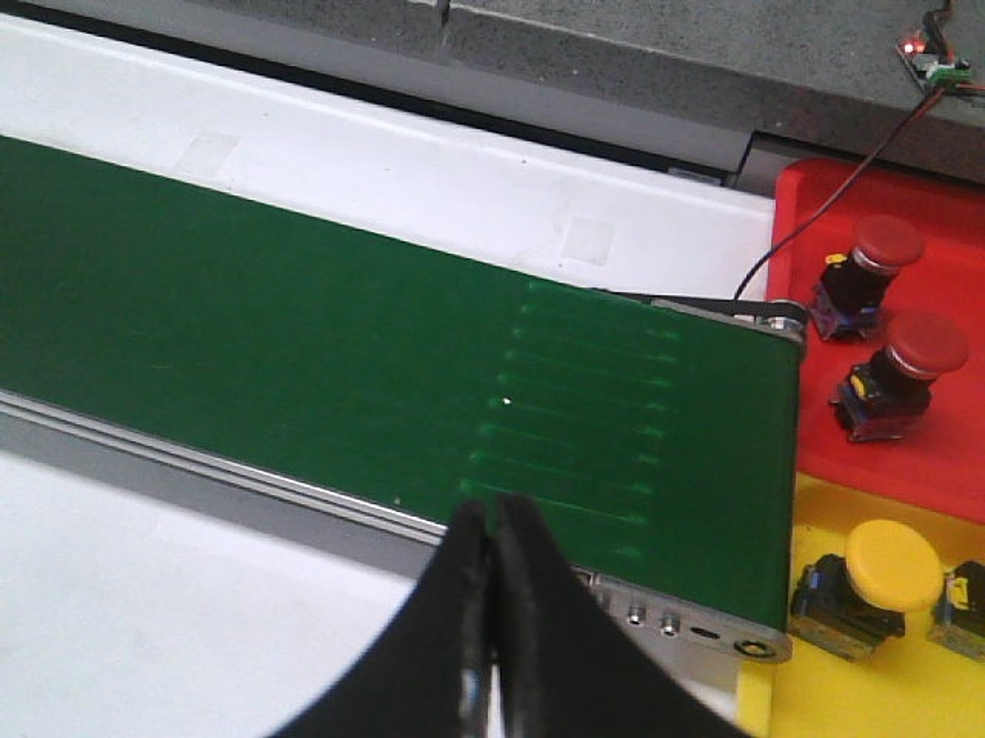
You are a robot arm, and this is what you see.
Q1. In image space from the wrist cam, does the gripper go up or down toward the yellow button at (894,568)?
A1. Down.

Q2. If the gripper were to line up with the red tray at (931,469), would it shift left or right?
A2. Right.

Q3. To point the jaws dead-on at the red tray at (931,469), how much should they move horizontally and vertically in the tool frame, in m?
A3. 0.237 metres right, 0.136 metres down.

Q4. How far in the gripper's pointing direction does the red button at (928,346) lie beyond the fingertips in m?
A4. 0.251 metres.

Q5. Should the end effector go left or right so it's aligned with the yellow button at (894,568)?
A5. Right.

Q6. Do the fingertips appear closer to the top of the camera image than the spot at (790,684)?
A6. Yes.

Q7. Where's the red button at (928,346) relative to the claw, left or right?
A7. Right.

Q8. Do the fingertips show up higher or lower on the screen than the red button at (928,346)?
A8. Lower.

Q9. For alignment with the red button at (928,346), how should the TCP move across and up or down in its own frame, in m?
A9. 0.209 metres right, 0.057 metres down.

